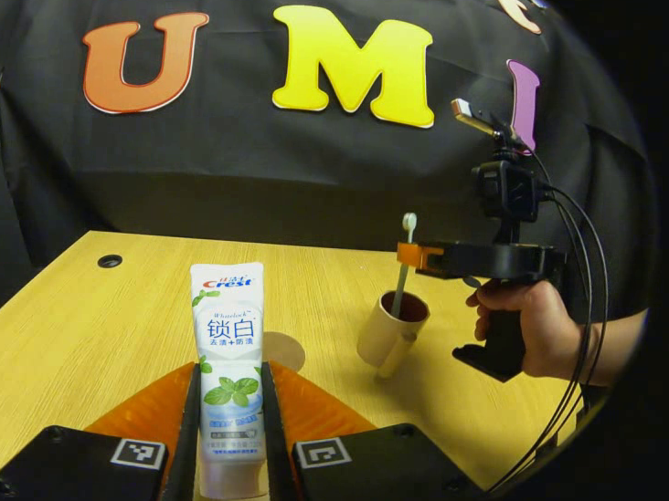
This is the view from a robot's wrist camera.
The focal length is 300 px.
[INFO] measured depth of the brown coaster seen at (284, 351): 333 millimetres
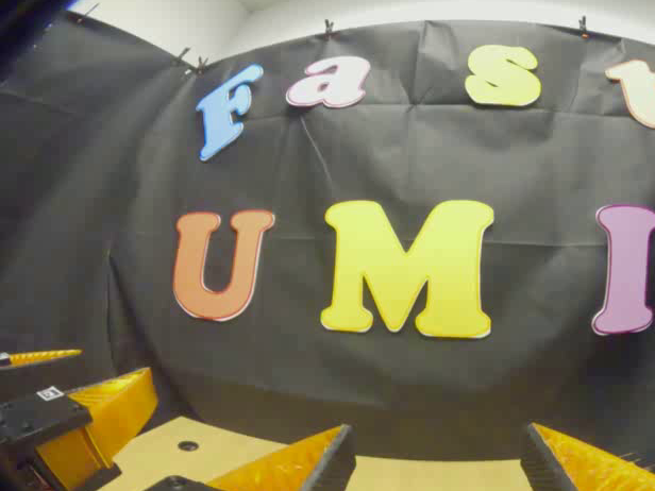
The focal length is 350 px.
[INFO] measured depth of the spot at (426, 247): 632 millimetres
